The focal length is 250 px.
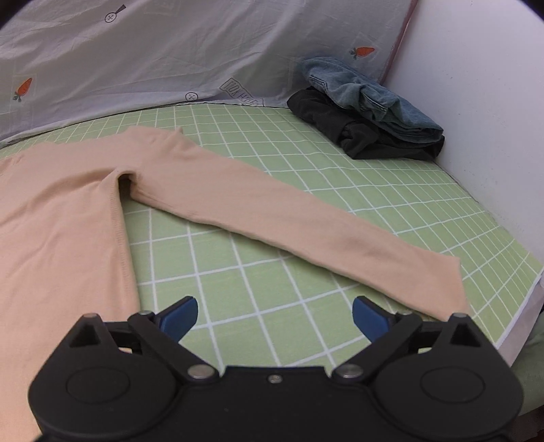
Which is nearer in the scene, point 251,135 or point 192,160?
point 192,160

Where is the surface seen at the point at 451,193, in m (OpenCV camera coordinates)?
(0.342, -0.082, 0.410)

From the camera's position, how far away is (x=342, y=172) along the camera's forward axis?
362 millimetres

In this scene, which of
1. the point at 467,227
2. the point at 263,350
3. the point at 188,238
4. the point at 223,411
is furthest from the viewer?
the point at 467,227

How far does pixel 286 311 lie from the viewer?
19.1 centimetres

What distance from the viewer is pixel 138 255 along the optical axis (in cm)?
20.2

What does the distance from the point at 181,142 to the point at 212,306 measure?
0.267 metres

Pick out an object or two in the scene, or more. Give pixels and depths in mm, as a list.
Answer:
- wall [475,102]: 365 mm
- dark garment [340,125]: 411 mm

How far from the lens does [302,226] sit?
261 mm

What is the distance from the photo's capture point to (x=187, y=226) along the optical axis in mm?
237

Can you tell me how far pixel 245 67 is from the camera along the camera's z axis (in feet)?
1.550

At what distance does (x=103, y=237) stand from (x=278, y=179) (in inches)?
8.61

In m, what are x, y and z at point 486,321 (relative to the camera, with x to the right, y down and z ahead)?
(0.242, 0.101, 0.205)

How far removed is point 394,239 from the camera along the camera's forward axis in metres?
0.270

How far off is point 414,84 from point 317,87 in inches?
11.92

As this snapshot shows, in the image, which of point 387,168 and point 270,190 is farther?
point 387,168

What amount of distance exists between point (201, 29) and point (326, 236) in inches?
20.16

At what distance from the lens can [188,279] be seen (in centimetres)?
19.6
